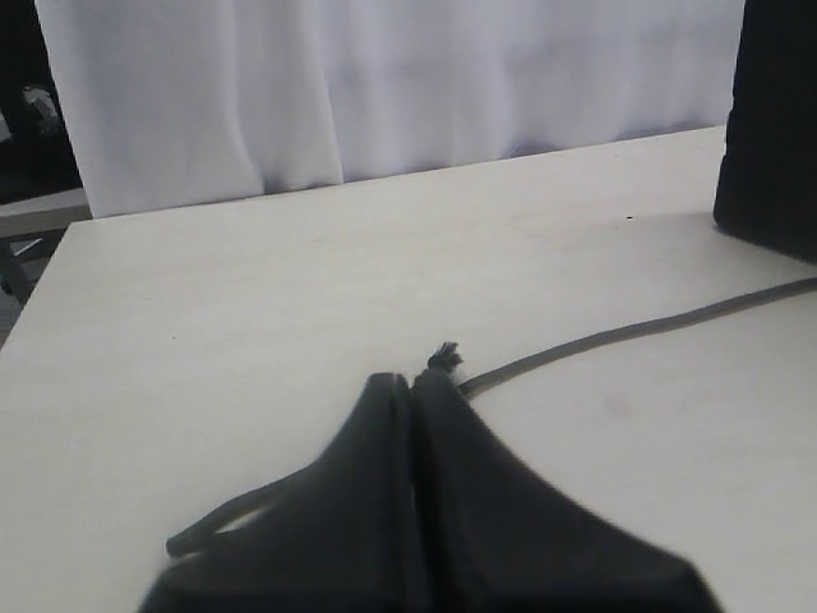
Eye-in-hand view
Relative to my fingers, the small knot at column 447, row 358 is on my right.
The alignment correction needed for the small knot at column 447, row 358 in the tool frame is 2.5 cm right and 12.0 cm down.
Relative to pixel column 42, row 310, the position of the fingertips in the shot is lower.
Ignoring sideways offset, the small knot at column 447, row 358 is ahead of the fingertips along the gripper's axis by 26.2 cm.
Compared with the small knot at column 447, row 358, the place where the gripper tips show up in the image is lower.
